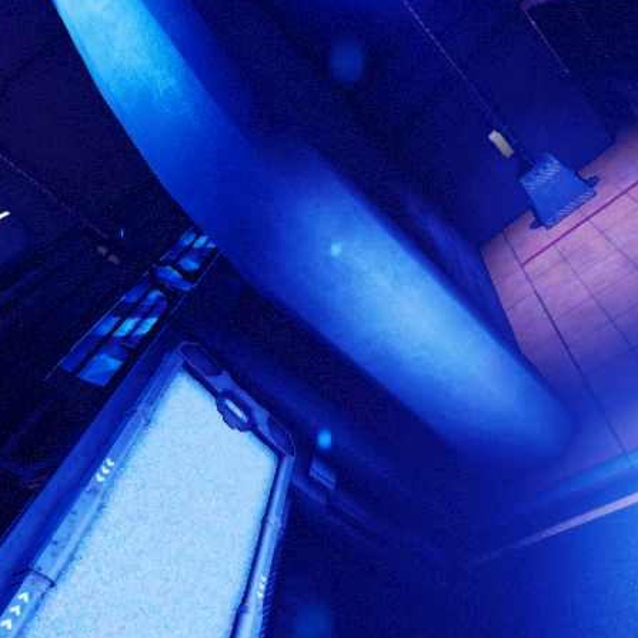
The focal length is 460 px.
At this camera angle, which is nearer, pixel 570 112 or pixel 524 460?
pixel 524 460

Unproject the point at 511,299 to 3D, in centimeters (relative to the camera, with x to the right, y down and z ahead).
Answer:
(369, -37, 863)

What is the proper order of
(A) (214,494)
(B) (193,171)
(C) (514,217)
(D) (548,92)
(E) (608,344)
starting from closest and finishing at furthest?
(A) (214,494) < (B) (193,171) < (E) (608,344) < (D) (548,92) < (C) (514,217)

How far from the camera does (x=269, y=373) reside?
5166 mm

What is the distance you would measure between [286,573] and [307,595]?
34cm

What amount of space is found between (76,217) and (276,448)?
7.76 metres

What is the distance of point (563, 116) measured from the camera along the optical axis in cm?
930

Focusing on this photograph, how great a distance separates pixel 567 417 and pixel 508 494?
125cm

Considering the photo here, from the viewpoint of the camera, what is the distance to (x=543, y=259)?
8.69 metres

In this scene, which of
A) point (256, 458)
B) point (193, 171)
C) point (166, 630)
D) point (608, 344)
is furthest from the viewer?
point (608, 344)

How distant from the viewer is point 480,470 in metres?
6.02

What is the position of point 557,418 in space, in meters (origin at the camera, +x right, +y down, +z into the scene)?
(2.98, 1.25, 5.58)

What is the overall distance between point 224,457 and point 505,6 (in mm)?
9111

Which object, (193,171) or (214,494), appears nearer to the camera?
(214,494)

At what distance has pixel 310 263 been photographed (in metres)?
4.65

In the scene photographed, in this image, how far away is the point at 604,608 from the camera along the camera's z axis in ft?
14.3

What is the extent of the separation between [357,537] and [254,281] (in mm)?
3264

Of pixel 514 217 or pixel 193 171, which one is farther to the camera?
pixel 514 217

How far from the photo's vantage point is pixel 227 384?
4165mm

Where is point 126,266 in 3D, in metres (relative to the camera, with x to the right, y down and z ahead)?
(-4.60, -1.25, 11.12)

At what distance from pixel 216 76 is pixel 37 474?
3763 millimetres

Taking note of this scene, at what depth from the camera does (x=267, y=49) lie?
7.43 m

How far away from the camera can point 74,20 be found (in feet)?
17.4
